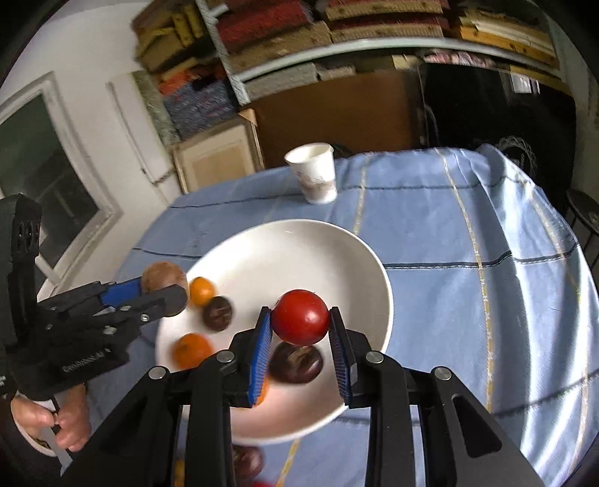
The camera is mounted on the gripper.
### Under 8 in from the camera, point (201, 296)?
No.

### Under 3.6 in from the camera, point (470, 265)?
No.

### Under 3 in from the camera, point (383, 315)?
No.

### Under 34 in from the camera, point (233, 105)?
No.

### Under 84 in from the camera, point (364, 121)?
Yes.

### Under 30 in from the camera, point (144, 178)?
No.

